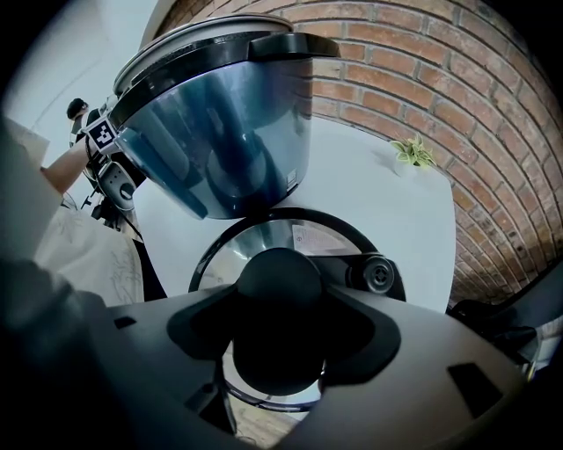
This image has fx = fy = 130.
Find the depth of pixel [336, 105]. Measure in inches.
About 11.8 inches
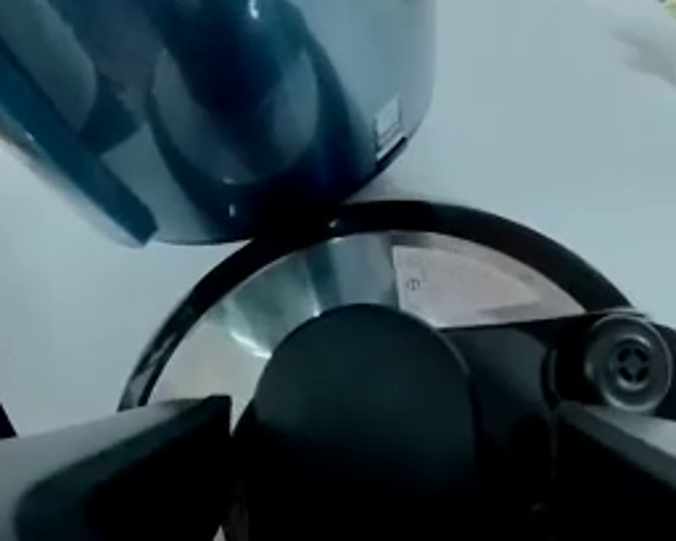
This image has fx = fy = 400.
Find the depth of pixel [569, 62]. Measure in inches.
About 9.3 inches
